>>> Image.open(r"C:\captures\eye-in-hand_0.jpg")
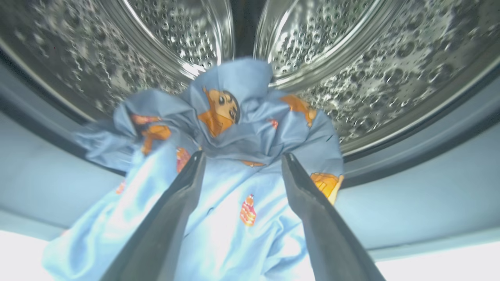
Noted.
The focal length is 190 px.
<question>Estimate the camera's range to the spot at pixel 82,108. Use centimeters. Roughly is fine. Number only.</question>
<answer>19</answer>
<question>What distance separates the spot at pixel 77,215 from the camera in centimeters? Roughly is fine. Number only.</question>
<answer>15</answer>
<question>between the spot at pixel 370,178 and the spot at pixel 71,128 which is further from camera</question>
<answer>spot at pixel 71,128</answer>
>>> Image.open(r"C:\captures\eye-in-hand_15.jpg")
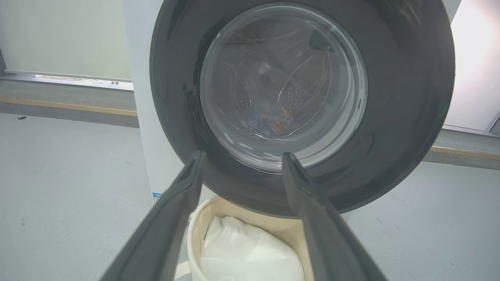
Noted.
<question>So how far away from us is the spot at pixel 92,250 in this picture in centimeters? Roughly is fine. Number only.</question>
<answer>57</answer>
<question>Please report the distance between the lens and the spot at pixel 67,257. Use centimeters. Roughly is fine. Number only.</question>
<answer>55</answer>
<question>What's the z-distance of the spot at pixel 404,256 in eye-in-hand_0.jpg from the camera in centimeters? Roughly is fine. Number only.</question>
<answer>17</answer>
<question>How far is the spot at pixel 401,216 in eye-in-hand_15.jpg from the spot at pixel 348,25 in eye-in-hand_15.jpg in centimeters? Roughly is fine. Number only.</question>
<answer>83</answer>
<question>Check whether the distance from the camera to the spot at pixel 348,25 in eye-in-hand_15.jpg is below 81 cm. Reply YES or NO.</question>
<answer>YES.</answer>
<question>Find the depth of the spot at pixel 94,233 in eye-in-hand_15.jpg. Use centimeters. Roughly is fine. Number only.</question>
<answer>62</answer>
